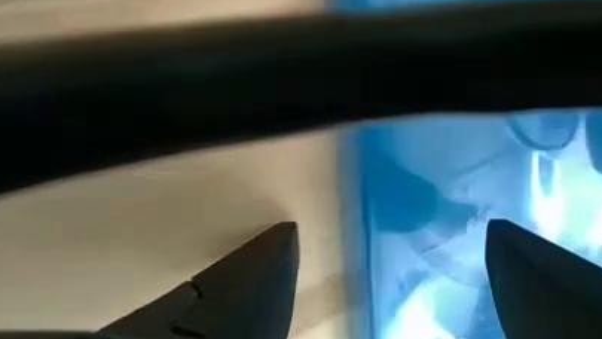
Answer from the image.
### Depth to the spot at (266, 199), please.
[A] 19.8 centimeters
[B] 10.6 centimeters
B

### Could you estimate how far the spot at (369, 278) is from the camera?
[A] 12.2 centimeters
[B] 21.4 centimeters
A

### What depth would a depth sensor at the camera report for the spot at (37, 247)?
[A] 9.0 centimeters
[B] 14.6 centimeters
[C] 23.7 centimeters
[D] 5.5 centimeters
A

